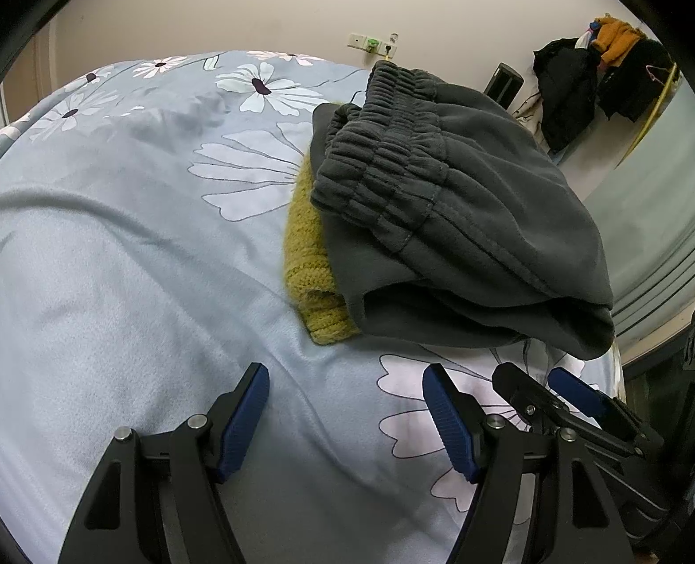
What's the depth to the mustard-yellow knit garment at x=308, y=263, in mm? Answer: Relative to the camera, the mustard-yellow knit garment at x=308, y=263 sits at a depth of 131 millimetres.
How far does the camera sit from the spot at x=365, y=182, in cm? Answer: The distance between the lens and the spot at x=365, y=182 is 9.6 centimetres.
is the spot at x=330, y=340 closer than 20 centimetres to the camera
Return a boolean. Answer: True
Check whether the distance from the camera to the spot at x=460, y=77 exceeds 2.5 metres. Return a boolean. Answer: False
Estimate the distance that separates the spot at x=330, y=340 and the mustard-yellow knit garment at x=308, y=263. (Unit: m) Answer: The vector from the spot at x=330, y=340 to the mustard-yellow knit garment at x=308, y=263 has a length of 0.043 metres.
